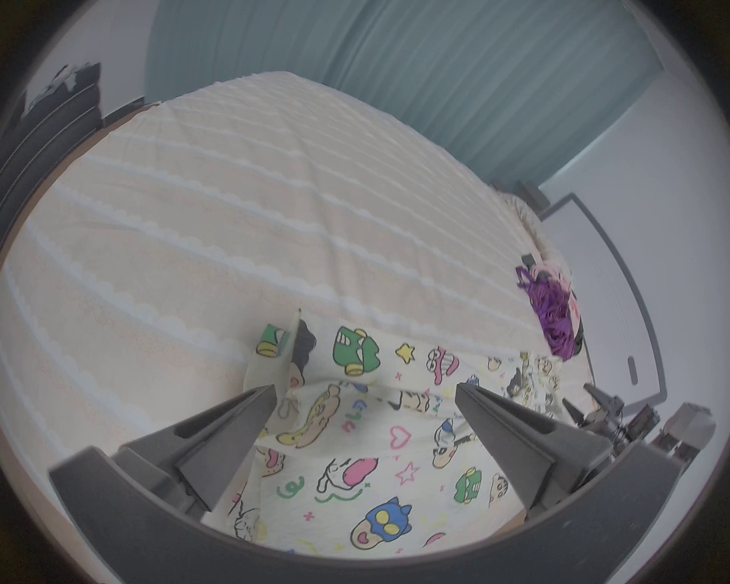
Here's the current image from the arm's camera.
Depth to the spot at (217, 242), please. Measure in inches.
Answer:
6.5in
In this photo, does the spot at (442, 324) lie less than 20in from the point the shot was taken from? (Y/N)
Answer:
Y
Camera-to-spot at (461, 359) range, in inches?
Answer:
9.2in
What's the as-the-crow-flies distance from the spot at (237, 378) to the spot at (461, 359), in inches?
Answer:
9.8in
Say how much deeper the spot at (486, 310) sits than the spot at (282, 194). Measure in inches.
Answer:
3.7in
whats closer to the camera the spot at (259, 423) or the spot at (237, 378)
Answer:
The spot at (259, 423)
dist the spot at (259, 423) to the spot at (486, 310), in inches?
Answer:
14.5in
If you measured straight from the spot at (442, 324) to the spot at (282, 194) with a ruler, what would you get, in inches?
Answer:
10.6in
